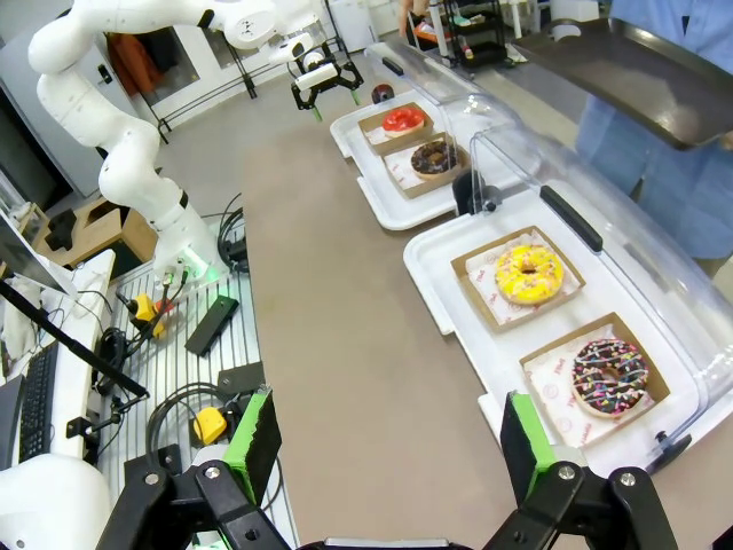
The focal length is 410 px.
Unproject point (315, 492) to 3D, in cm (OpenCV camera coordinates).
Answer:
(-6.3, 25.0, 45.7)

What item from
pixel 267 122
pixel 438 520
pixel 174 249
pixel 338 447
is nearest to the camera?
pixel 438 520

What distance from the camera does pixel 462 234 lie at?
2.044 feet

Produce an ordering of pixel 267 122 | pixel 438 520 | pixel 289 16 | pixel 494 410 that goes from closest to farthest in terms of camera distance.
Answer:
pixel 438 520
pixel 494 410
pixel 289 16
pixel 267 122

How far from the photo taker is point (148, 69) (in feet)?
10.705

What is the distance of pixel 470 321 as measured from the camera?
0.534 metres

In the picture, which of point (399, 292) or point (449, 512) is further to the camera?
point (399, 292)

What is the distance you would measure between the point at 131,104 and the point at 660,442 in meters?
4.320

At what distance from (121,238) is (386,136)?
2036 millimetres

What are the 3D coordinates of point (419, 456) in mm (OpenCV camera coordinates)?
(60, 199, 452)

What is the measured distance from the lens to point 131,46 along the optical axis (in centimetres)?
299.6

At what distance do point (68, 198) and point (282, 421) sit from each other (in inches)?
184.76

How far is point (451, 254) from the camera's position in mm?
610

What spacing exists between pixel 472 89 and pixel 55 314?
1.262 m

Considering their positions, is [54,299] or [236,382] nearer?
[236,382]

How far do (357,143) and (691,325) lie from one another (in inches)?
30.64

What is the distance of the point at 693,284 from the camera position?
299 mm

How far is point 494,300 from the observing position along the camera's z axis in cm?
54.3

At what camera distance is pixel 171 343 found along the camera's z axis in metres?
0.898

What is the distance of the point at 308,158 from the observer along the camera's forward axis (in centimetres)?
92.7

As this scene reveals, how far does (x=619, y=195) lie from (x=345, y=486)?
45.6cm

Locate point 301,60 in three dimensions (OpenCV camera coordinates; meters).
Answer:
(-0.127, -0.431, 0.713)

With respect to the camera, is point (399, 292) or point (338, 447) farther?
point (399, 292)
